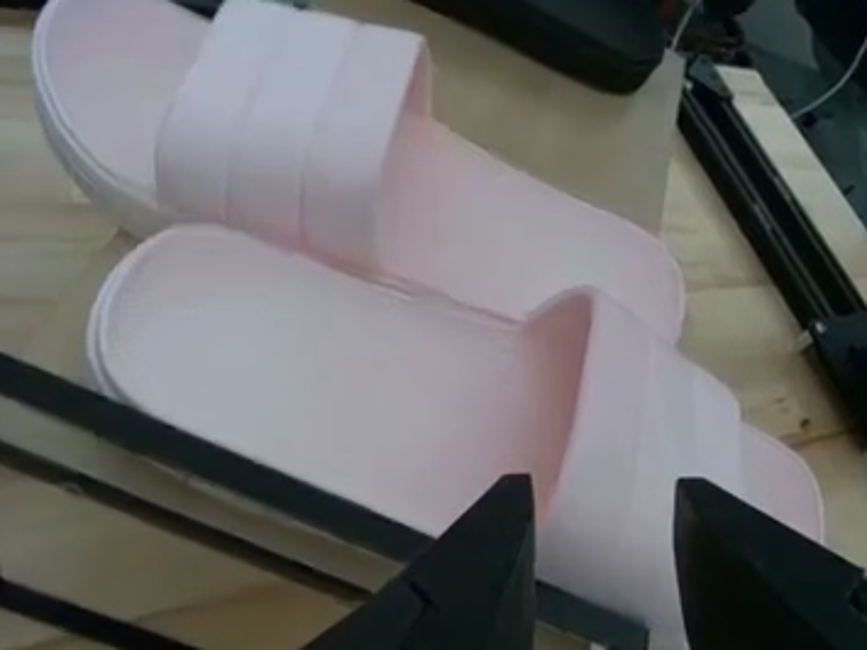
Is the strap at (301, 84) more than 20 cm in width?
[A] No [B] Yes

[A]

